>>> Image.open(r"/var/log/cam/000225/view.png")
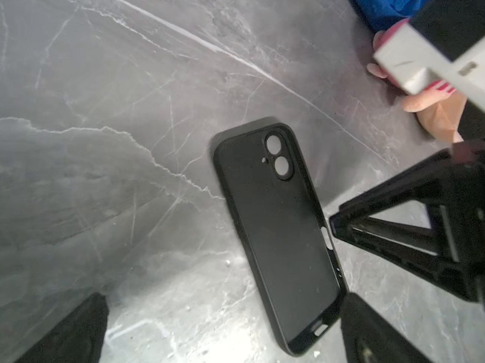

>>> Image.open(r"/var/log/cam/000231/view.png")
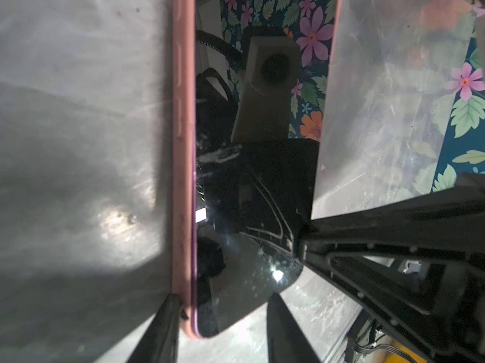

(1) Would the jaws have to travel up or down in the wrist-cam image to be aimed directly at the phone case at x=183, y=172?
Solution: Go up.
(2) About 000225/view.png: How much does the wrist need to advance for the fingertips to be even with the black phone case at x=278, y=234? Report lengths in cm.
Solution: Roughly 9 centimeters ahead of the tips.
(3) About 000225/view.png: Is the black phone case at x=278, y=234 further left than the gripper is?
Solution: no
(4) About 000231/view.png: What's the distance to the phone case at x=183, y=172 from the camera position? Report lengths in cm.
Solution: 8 centimeters.
